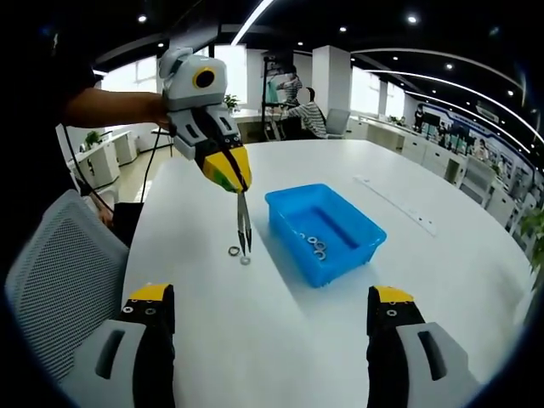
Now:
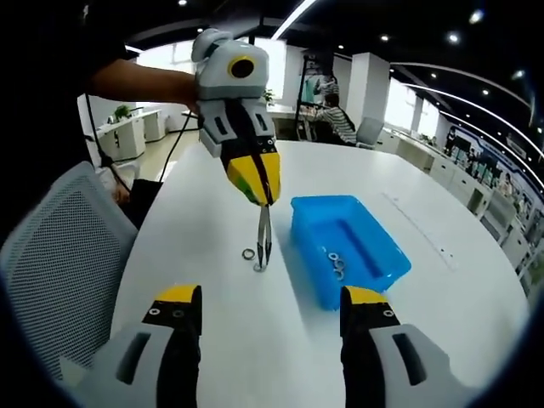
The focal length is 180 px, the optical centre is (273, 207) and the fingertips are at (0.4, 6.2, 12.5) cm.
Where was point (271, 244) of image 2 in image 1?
[251, 232]
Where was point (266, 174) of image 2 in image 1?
[237, 166]
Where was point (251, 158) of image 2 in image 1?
[222, 153]
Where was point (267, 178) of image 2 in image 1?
[239, 168]
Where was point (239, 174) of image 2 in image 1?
[214, 167]
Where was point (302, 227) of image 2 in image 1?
[279, 219]
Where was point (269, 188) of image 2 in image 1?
[242, 176]
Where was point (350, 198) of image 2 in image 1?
[321, 186]
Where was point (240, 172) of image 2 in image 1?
[216, 166]
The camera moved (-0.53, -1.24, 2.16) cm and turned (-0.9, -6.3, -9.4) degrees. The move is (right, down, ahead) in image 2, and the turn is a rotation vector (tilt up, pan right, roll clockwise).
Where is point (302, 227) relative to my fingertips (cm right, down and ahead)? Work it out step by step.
In image 1: (279, 219)
Lens distortion: small
Corrected for the turn = (279, 219) rotated by (0.9, 6.3, 9.4) degrees = (297, 219)
Shift in y = 219 − 227 = -8 px, too small to triangulate
Estimated depth ≈ 24.3 cm
Right of the camera = (x − centre x) × depth / focal length = (302 − 273) × 24.3 / 180 = 3.9 cm
Down from the camera = (y − centre y) × depth / focal length = (227 − 207) × 24.3 / 180 = 2.7 cm
Offset = (right, down, depth) − fingertips = (3.9, 2.7, 24.3) − (0.4, 6.2, 12.5) = (3.5, -3.5, 11.8) cm
Between the fingers? no
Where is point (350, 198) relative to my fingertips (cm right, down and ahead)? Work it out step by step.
In image 1: (321, 186)
Lens distortion: small
Corrected for the turn = (321, 186) rotated by (0.9, 6.3, 9.4) degrees = (346, 192)
Shift in y = 192 − 198 = -6 px, too small to triangulate
Estimated depth ≈ 29.5 cm
Right of the camera ≈ 13.6 cm
Down from the camera ≈ -1.7 cm
Offset = (right, down, depth) − fingertips = (13.6, -1.7, 29.5) − (0.4, 6.2, 12.5) = (13.2, -7.9, 17.0) cm
Between the fingers? no
